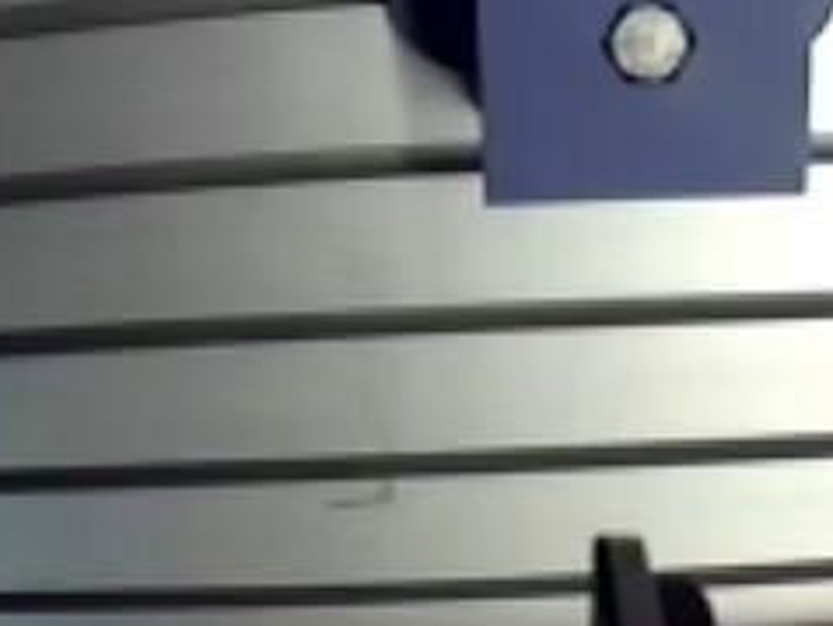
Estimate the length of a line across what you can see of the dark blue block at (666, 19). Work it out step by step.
Real size: about 7.8 cm
Opposite edges: (475, 27), (828, 14)
Size in pixels = sqrt((828 - 475)^2 + (27 - 14)^2) = 353 px
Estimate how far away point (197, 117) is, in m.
0.36
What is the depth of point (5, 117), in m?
0.36
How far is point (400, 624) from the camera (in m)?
0.45
